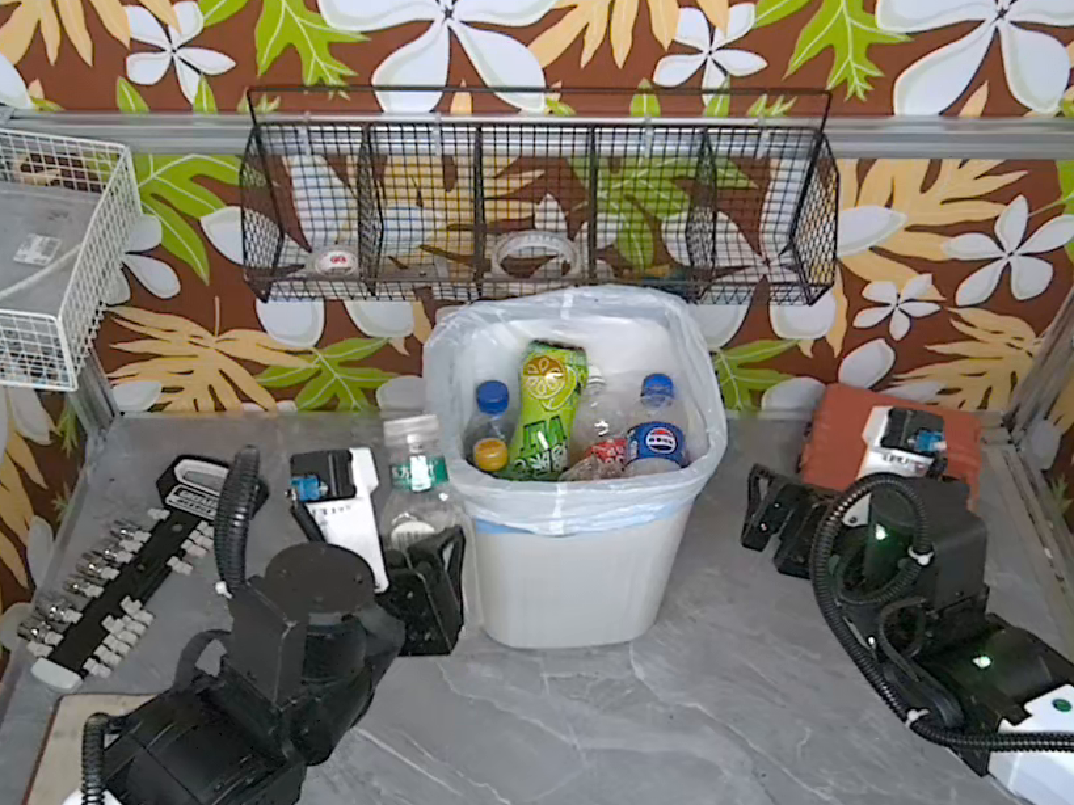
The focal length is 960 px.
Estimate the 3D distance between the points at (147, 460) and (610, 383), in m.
0.612
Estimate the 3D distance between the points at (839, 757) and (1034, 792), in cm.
41.0
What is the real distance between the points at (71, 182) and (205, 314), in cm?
21.9
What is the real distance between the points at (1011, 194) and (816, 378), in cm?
30.0
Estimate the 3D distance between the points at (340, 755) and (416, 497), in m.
0.381
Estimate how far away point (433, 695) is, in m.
0.986
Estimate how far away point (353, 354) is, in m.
1.191
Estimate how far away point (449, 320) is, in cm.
89.2
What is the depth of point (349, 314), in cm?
114.3
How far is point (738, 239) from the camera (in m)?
1.031
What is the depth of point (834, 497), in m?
0.702
